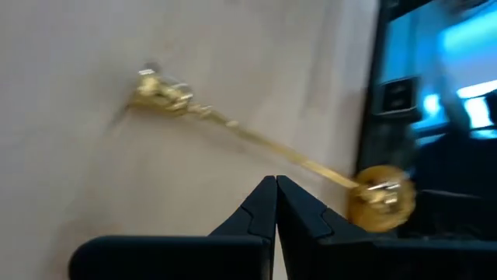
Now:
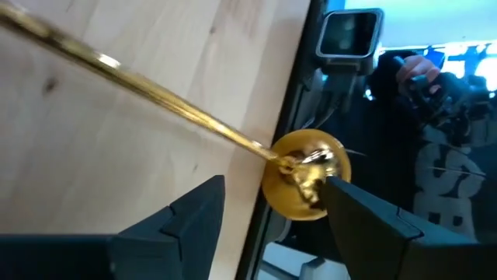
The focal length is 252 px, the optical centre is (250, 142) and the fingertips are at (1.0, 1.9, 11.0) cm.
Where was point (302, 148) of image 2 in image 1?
[373, 179]
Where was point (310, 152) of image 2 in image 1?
[378, 182]
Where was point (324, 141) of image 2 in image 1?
[390, 173]
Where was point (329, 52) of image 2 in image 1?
[388, 109]
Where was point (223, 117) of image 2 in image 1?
[312, 159]
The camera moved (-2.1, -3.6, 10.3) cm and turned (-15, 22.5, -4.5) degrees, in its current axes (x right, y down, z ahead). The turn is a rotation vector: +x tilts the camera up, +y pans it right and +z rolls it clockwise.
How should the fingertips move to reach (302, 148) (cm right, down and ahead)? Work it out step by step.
Match in image 1: (373, 179)
Lens distortion: small
Corrected for the turn = (373, 179) rotated by (15, -22.5, 4.5) degrees = (264, 116)
Shift in x = 264 − 302 = -38 px
Pixels from centre = 264 − 250 = 14 px
Depth = (focal length × move right − pixels from centre × move ahead) ÷ shift = (252 × (-2.1) − 14 × 10.3) ÷ (-38) = (-529.2 − 144.2) ÷ (-38) = -673.4 ÷ (-38) = 17.7 cm
Right of the camera = (x − centre x) × depth ÷ focal length = (302 − 250) × 17.7 ÷ 252 = 3.7 cm
Down from the camera = (y − centre y) × depth ÷ focal length = (148 − 142) × 17.7 ÷ 252 = 0.4 cm
From the fingertips = (right, down, depth) − fingertips = (3.7, 0.4, 17.7) − (1.0, 1.9, 11.0) = (2.7, -1.5, 6.7) cm
Is that point where the fingertips would close? no
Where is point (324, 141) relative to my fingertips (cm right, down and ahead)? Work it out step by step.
Match in image 1: (390, 173)
Lens distortion: small
Corrected for the turn = (390, 173) rotated by (15, -22.5, 4.5) degrees = (279, 112)
Shift in x = 279 − 324 = -45 px
Pixels from centre = 279 − 250 = 29 px
Depth = (focal length × move right − pixels from centre × move ahead) ÷ shift = (252 × (-2.1) − 29 × 10.3) ÷ (-45) = (-529.2 − 298.7) ÷ (-45) = -827.9 ÷ (-45) = 18.4 cm
Right of the camera = (x − centre x) × depth ÷ focal length = (324 − 250) × 18.4 ÷ 252 = 5.4 cm
Down from the camera = (y − centre y) × depth ÷ focal length = (141 − 142) × 18.4 ÷ 252 = -0.1 cm
From the fingertips = (right, down, depth) − fingertips = (5.4, -0.1, 18.4) − (1.0, 1.9, 11.0) = (4.4, -2.0, 7.4) cm
Is that point where the fingertips would close? no
